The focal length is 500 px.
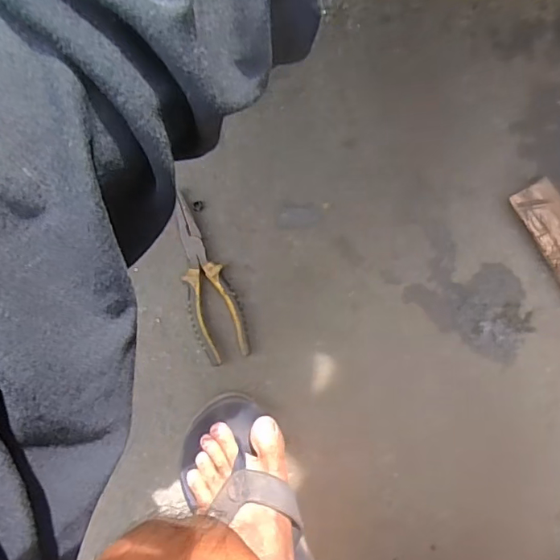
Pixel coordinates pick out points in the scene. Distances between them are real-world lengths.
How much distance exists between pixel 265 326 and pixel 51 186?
1.293 ft

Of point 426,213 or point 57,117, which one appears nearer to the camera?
point 57,117

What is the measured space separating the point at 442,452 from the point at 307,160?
34.4cm

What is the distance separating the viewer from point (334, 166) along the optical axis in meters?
0.538

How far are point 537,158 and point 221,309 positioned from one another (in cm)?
38.0

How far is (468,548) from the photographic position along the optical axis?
523mm

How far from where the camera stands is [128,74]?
5.49 inches

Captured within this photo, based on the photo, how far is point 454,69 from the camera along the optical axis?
0.534 m

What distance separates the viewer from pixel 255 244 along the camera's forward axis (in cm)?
53.4

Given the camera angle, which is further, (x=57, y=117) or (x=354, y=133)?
(x=354, y=133)

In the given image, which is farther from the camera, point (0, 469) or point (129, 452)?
point (129, 452)

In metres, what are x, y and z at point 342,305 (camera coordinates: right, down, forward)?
(0.067, 0.027, 0.529)

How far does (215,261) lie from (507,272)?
31.6 centimetres

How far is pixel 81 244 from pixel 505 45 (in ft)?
1.799

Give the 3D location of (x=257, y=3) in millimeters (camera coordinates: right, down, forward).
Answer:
(-7, -80, 144)

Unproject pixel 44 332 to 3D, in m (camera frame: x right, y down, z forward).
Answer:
(-0.074, 0.017, 0.156)

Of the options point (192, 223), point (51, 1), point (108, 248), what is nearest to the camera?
point (51, 1)

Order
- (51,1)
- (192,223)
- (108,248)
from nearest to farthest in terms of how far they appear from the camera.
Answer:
(51,1) → (108,248) → (192,223)

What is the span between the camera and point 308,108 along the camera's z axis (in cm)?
55.0

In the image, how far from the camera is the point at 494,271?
0.538 m

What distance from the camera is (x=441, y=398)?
52.6 cm

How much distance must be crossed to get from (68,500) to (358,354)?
0.375 m

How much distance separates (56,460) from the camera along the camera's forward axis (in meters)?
0.196
